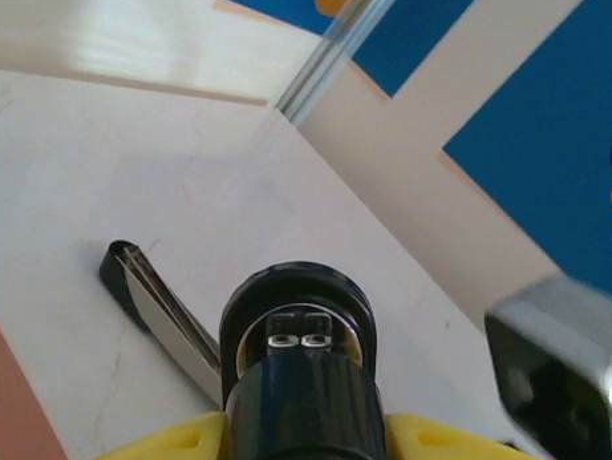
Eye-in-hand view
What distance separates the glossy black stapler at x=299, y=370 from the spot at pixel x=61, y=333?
About 286 mm.
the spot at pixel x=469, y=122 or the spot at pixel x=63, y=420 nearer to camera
The spot at pixel x=63, y=420.
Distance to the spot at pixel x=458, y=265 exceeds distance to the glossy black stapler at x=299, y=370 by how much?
About 706 mm.
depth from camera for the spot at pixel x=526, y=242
About 735 mm.
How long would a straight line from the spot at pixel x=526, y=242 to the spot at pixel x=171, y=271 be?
About 523 mm.
